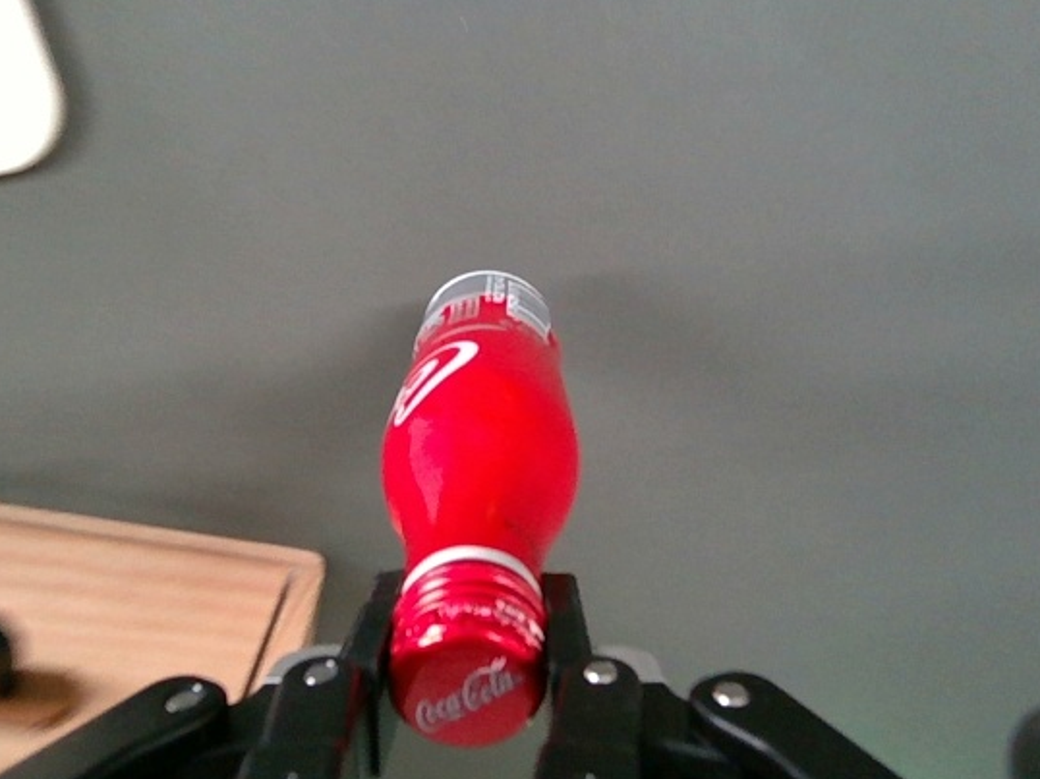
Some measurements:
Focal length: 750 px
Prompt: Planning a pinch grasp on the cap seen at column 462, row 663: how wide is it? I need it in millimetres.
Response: Roughly 25 millimetres.

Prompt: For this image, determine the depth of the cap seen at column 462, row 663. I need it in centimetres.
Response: Roughly 12 centimetres.

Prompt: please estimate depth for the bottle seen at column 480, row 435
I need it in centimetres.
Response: Roughly 17 centimetres.

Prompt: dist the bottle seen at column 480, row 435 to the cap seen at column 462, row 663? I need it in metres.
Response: Roughly 0.06 metres.

